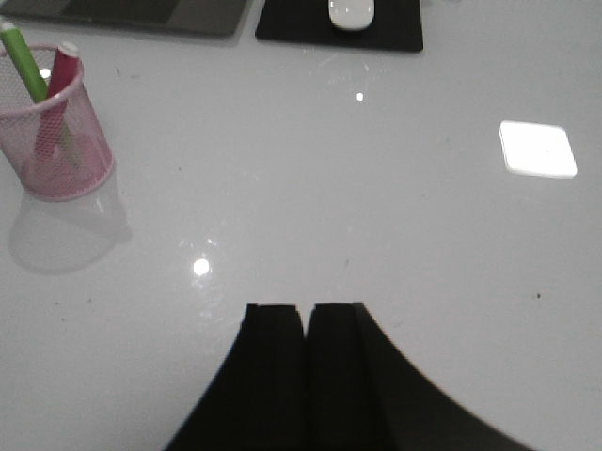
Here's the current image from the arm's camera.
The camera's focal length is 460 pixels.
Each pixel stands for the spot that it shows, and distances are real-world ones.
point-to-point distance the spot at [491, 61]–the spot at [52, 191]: 0.50 m
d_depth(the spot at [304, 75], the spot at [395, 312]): 0.19 m
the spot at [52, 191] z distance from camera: 0.40 m
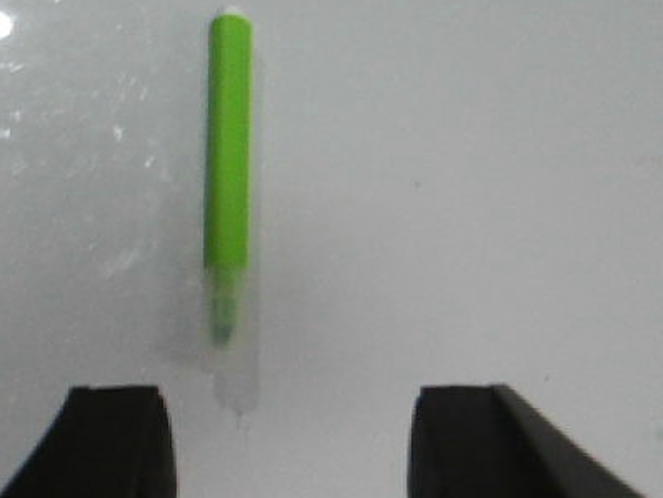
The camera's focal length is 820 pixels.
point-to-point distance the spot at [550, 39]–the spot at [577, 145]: 0.04 m
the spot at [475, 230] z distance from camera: 0.30 m
